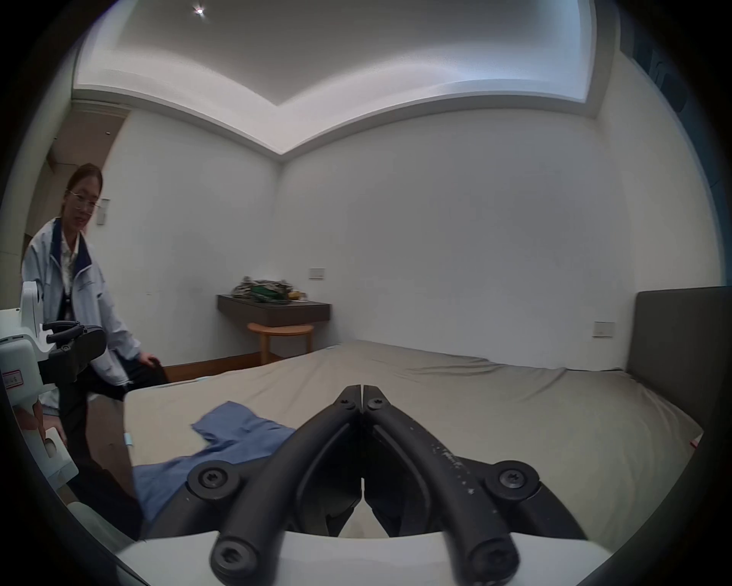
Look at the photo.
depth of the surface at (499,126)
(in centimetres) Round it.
106 centimetres

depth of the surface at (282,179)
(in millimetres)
2152 millimetres

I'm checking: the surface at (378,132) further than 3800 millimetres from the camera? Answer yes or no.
No

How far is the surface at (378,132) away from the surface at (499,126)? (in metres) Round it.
1.01 metres

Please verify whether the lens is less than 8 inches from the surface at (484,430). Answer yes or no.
No

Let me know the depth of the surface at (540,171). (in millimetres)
959 millimetres

